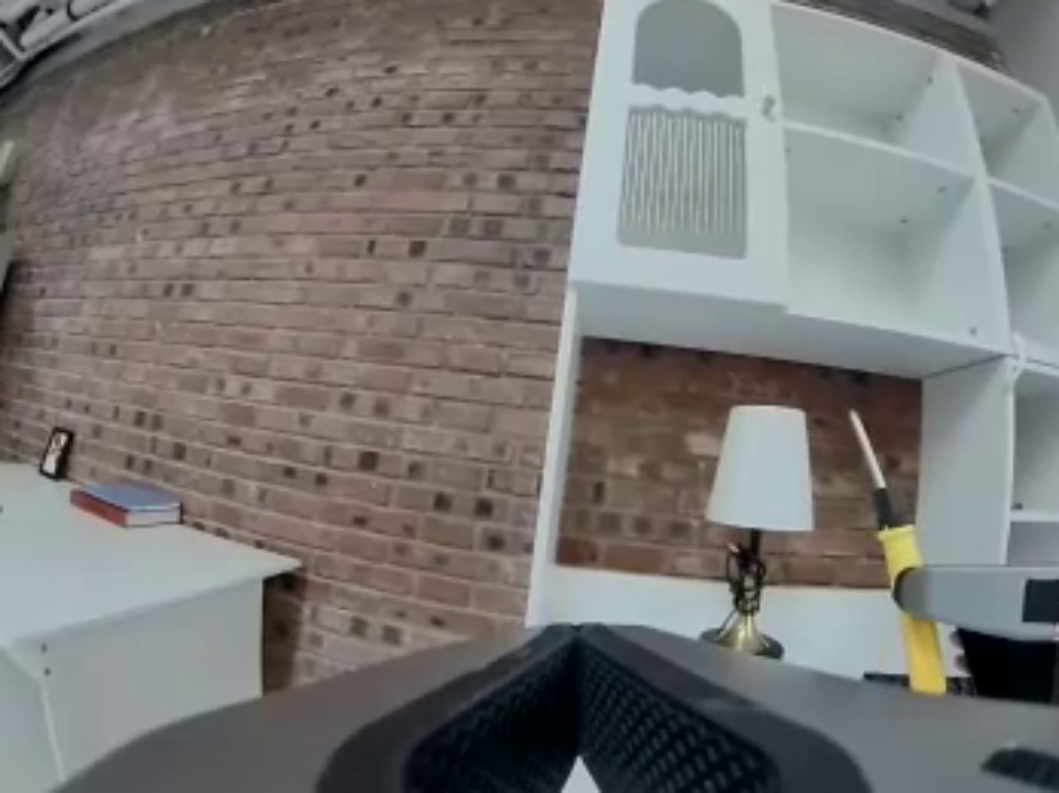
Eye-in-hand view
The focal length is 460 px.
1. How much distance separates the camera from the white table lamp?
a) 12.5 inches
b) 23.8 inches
b
